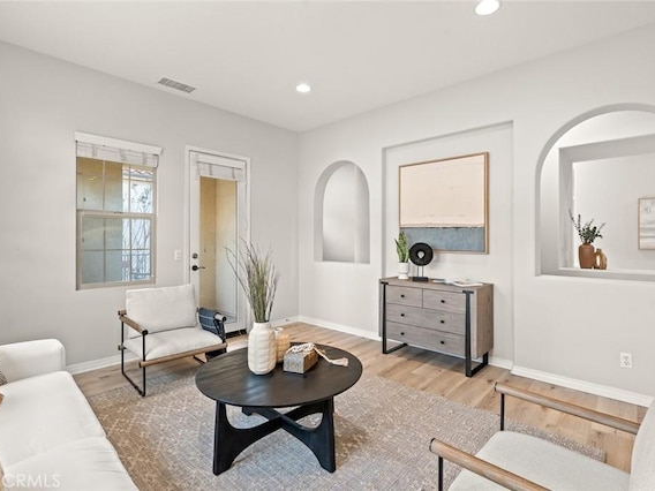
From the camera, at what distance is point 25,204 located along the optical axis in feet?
10.5

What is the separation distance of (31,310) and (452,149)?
4.37 m

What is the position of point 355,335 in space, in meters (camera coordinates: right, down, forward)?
(0.38, 1.20, 4.64)

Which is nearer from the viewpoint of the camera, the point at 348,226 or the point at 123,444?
the point at 123,444

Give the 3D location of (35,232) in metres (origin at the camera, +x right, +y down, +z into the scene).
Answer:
(-2.59, -0.12, 3.23)

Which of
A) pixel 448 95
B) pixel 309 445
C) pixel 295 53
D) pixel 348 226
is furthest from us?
pixel 348 226

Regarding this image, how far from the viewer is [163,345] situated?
300 centimetres

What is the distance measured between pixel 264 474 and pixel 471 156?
11.0 ft

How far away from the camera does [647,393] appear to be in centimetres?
260

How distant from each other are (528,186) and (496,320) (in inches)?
53.7

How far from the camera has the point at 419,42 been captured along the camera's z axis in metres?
2.90

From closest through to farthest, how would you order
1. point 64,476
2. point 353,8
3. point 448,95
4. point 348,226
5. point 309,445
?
point 64,476 < point 309,445 < point 353,8 < point 448,95 < point 348,226

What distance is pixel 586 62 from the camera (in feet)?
9.38

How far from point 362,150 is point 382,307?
2.06m

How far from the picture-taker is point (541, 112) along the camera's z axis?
122 inches

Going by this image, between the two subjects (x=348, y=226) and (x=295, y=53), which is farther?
(x=348, y=226)

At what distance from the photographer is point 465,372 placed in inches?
129

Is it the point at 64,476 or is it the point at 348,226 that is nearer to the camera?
the point at 64,476

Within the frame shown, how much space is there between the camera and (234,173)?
15.3ft

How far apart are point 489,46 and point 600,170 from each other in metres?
2.78

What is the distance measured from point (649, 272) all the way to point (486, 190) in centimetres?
174

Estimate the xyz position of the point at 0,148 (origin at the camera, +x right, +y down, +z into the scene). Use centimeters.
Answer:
(-274, -82, 307)

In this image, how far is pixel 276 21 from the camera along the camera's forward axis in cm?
270
